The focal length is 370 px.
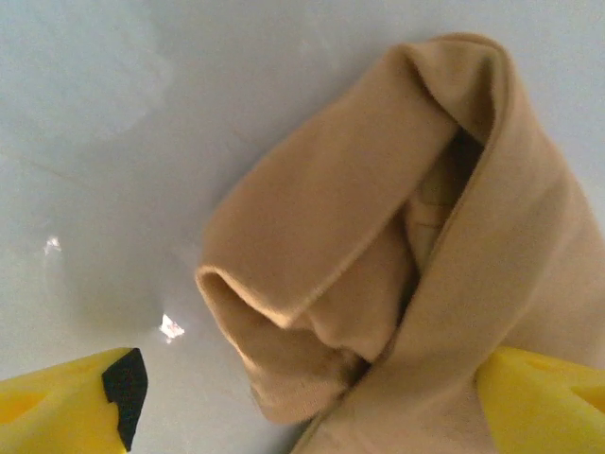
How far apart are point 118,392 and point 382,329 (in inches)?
2.44

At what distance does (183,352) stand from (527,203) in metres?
0.096

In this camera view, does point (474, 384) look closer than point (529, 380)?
No

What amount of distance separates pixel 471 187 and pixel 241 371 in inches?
3.28

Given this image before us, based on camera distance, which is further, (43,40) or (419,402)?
(419,402)

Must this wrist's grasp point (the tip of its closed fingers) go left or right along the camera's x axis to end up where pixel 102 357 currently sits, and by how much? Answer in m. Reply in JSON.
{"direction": "left", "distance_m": 0.047}

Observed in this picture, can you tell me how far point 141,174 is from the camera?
3.26 inches

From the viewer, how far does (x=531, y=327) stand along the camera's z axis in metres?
0.092

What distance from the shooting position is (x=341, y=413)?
0.103 meters

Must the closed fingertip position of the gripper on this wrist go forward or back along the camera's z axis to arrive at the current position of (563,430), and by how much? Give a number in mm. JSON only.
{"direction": "back", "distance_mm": 30}

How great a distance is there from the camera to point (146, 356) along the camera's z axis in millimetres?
105

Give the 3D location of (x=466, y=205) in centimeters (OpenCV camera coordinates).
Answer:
(3.5, -0.4, 8.0)

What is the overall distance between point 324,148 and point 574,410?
0.067m

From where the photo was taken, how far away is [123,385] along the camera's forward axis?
8.5 cm

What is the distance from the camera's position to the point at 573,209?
0.276 feet

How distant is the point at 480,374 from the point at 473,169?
5.0 cm

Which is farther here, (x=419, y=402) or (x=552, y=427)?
(x=419, y=402)

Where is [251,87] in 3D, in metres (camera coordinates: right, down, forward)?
(-0.011, -0.030, 0.079)

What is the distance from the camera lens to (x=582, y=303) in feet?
0.319

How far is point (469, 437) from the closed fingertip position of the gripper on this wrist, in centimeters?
4.7

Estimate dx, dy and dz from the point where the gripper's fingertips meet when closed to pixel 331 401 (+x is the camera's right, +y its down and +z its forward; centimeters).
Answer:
(0.6, 1.3, 0.7)

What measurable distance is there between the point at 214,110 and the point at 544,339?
99mm

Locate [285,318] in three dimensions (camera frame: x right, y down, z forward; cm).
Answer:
(-0.4, 1.9, 7.8)

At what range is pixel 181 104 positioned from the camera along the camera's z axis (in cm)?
7.8

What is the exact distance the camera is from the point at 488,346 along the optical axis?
0.083m
